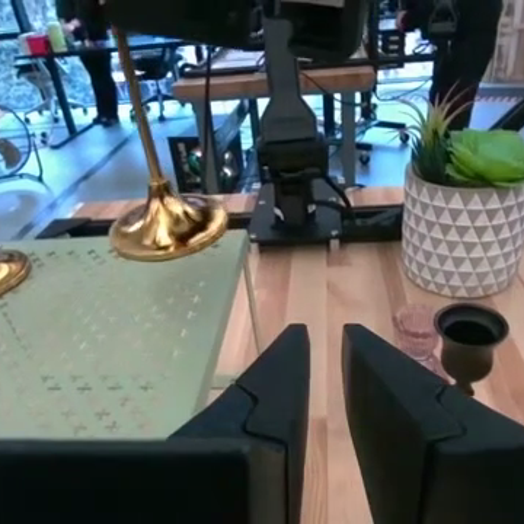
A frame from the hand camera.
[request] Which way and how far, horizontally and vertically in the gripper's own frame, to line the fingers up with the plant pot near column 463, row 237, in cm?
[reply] The gripper should go 17.1 centimeters to the right and 7.9 centimeters down.
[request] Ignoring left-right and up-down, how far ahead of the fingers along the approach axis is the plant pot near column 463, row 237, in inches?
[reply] That'd be 14.3 inches.
